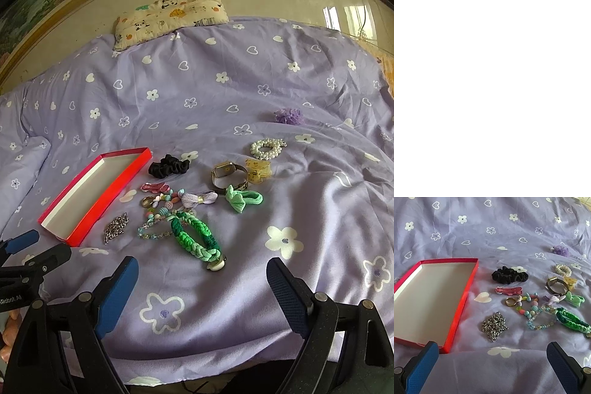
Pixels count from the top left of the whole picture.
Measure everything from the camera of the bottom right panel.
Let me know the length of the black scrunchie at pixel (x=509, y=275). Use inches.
3.3in, roughly.
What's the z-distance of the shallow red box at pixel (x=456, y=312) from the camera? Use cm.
Approximately 21.7cm.
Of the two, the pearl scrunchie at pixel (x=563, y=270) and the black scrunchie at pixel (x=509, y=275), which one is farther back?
Probably the pearl scrunchie.
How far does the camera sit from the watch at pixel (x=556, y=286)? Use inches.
It's roughly 12.4in from the lens.
